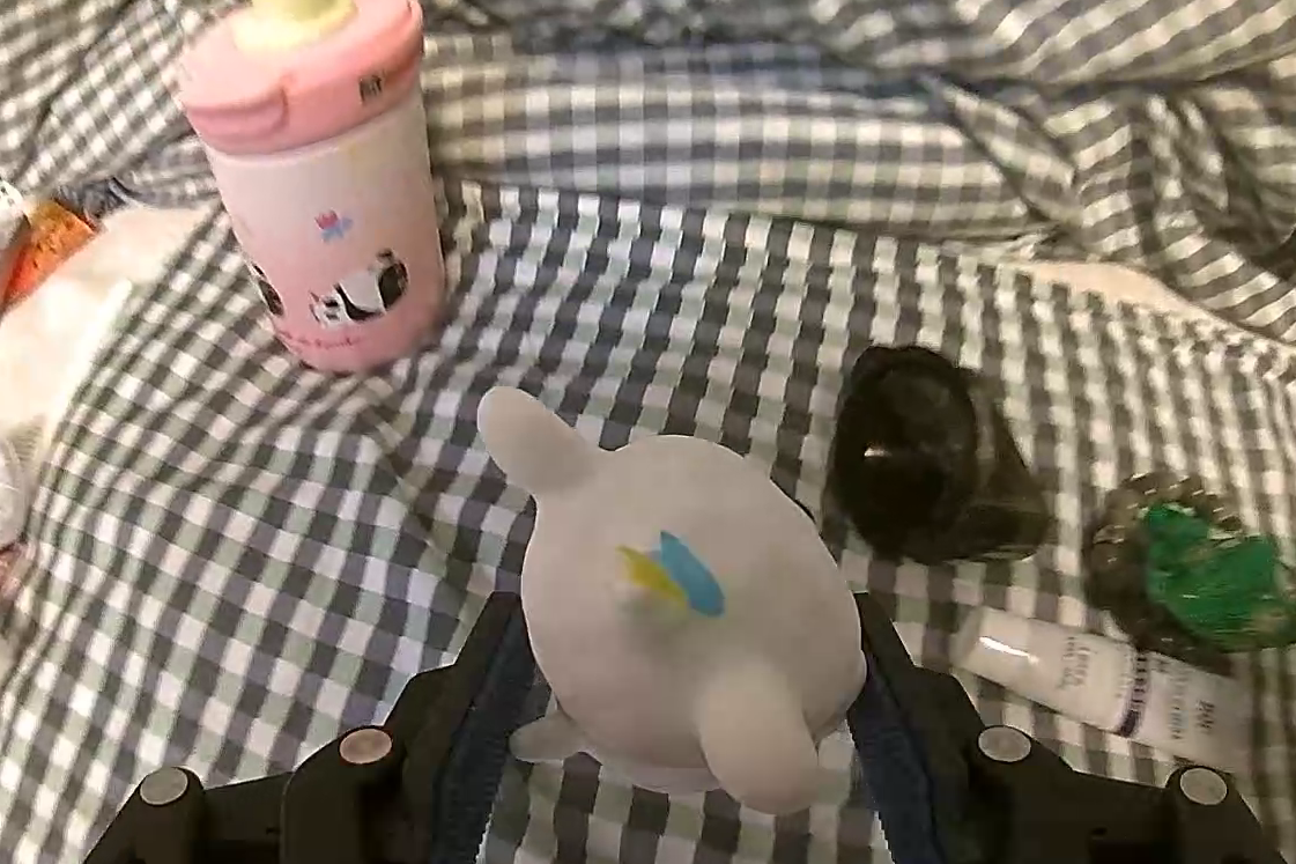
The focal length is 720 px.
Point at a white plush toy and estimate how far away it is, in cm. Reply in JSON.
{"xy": [691, 610], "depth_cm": 8.1}
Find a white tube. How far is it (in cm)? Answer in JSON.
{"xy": [1102, 684], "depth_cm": 17.2}
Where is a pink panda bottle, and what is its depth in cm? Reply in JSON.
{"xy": [300, 93], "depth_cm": 16.4}
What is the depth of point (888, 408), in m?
0.210
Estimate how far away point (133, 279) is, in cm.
28.6
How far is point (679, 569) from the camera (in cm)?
8.2
